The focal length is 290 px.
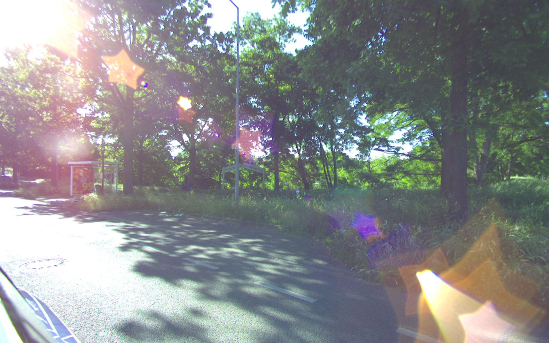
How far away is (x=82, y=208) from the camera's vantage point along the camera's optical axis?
13.3 meters

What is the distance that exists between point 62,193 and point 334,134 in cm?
2127

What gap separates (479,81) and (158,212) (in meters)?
11.6

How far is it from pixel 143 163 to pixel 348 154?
23343mm

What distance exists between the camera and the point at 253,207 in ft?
35.1

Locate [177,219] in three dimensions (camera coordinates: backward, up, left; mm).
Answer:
(-10206, -1706, 3311)

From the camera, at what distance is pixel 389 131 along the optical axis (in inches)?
1224

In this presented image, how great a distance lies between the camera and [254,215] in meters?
9.59

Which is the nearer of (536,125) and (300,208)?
(300,208)

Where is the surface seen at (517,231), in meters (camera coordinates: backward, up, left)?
(-4.74, -0.98, -4.11)

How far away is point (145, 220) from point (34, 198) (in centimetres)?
1640

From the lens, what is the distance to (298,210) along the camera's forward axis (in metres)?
7.74

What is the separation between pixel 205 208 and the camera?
10.7 meters

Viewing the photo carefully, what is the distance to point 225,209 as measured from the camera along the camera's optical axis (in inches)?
413

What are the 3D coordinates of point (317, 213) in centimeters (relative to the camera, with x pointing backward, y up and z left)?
(-769, -114, -128)

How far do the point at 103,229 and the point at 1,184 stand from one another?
136 ft

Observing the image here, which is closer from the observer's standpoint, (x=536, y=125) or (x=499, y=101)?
(x=499, y=101)

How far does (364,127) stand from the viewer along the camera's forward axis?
24.2m

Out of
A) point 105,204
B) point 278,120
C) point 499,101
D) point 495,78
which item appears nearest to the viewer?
point 495,78

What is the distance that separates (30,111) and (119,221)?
1981cm

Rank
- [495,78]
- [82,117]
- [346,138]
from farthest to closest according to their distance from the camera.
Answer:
[82,117], [346,138], [495,78]

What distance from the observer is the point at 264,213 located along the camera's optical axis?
9345 mm

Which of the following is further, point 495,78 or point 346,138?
point 346,138
